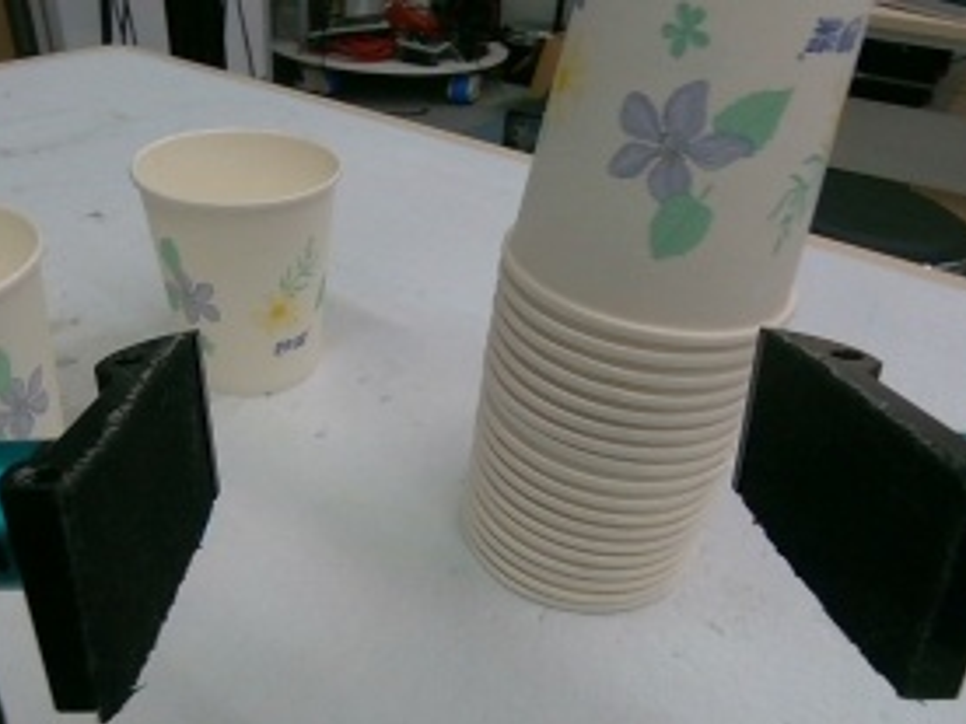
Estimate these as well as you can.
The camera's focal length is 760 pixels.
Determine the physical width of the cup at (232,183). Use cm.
5.7
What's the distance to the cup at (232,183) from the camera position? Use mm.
288
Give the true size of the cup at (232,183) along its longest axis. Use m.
0.099
